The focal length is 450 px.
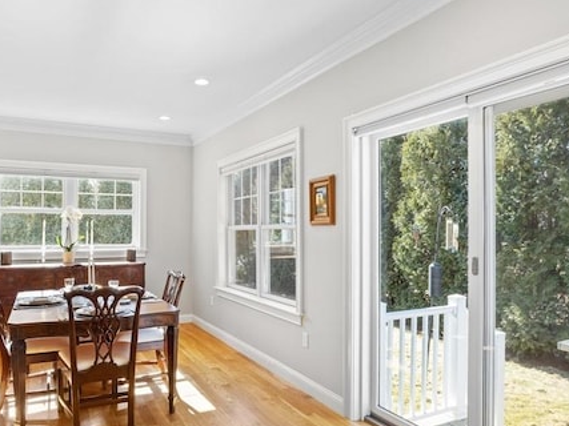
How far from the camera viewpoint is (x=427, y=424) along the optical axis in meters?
2.88

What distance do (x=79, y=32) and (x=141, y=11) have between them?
0.55m

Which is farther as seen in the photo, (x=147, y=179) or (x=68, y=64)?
(x=147, y=179)

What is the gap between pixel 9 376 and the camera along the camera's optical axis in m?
3.37

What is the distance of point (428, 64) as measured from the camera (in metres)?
2.55

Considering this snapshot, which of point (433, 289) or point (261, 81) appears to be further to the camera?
point (261, 81)

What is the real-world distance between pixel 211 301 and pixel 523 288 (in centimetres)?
391

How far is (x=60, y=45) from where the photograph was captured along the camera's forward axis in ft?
10.3

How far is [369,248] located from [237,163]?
2.15 metres

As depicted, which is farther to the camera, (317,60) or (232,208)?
(232,208)

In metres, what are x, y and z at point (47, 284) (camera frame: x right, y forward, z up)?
(-2.60, 4.76, -0.78)

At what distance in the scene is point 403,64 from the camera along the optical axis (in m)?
2.71

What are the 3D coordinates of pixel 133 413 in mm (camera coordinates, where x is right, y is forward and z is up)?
(-1002, 2871, -1334)

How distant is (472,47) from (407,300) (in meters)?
1.60

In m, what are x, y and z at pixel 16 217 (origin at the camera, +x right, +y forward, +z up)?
(-3.16, 5.15, -0.06)

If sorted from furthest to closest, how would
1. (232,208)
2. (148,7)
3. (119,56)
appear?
(232,208) > (119,56) > (148,7)

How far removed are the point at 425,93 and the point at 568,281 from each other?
3.85ft

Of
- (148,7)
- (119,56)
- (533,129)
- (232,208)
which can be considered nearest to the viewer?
(533,129)

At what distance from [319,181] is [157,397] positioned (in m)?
2.06

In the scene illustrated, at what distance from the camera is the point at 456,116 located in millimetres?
2527

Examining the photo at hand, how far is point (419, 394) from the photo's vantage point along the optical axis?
10.2ft

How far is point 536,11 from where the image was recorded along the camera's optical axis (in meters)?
2.04

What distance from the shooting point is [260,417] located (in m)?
3.01
